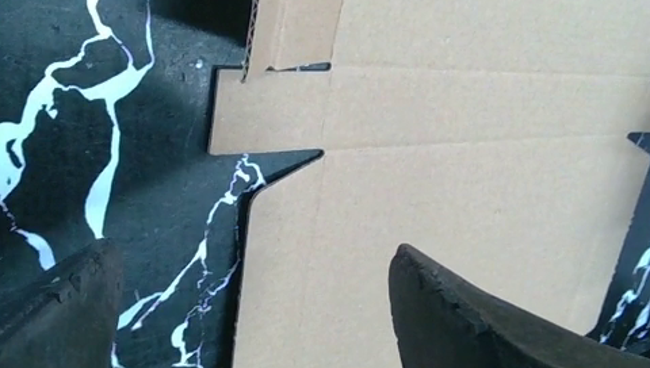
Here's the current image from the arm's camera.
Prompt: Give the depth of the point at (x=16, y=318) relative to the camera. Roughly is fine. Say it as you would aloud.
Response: Nine centimetres.

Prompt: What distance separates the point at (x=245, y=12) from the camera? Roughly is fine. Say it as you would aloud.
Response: Sixteen centimetres.

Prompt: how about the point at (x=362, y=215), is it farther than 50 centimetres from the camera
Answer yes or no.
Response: No.

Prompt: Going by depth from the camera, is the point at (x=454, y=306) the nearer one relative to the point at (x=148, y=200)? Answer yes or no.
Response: Yes.

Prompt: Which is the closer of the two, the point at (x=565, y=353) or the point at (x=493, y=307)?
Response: The point at (x=565, y=353).

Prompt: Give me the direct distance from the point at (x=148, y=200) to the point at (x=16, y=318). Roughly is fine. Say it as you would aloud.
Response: Eight centimetres.

